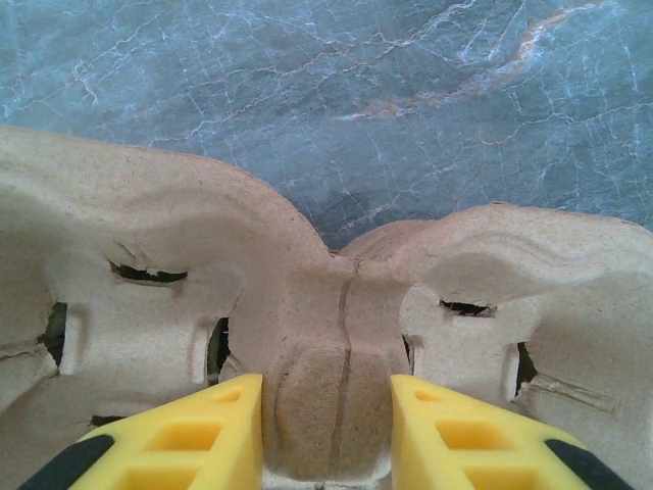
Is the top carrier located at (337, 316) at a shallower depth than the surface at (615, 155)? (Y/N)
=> Y.
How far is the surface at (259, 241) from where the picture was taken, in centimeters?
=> Roughly 9.2 cm.
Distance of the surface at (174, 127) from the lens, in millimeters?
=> Roughly 207 mm.
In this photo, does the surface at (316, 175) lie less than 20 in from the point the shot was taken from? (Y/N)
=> Y.
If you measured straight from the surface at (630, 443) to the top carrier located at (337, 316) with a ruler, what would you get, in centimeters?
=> Roughly 10.1 cm.
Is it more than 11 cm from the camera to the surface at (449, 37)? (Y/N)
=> Y.
